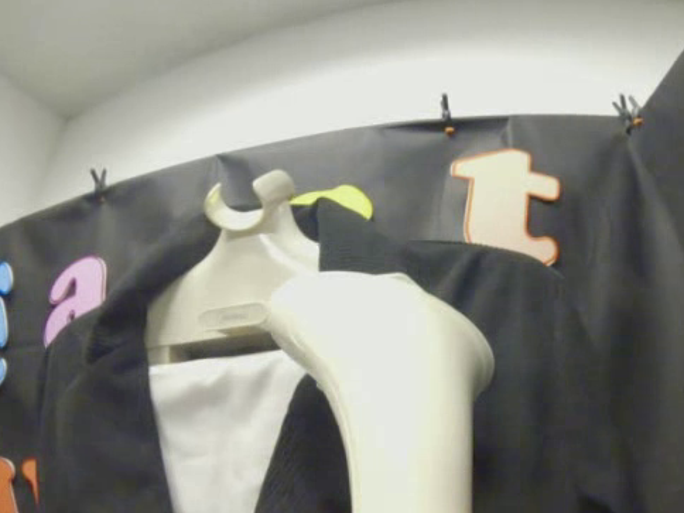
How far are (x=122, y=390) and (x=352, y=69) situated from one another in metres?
1.211

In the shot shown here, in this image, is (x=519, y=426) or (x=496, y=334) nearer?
(x=519, y=426)

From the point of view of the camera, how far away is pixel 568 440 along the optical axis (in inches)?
6.95

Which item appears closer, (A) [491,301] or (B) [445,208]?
(A) [491,301]

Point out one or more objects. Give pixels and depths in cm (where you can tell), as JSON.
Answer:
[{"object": "cream steamer", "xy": [409, 500], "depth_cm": 9.4}, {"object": "hanger", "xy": [238, 274]}, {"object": "dark jacket", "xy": [522, 404], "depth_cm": 19.3}, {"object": "white shirt", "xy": [225, 475], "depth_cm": 21.5}]

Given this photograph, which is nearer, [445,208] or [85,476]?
[85,476]

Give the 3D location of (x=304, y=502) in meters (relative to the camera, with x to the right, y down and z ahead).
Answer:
(-0.021, 0.124, 0.176)

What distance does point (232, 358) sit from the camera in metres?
0.254

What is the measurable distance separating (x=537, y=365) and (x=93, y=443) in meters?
0.259

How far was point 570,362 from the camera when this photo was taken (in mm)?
201

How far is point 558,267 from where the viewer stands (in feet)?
2.256

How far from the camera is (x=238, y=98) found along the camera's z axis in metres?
1.307

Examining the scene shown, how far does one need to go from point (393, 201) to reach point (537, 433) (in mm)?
662

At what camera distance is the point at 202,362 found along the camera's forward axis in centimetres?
25.7

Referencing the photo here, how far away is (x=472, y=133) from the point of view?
865mm

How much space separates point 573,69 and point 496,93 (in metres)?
0.256

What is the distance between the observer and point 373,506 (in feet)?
0.317

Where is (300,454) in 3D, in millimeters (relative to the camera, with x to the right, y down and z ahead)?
(-22, 103, 192)
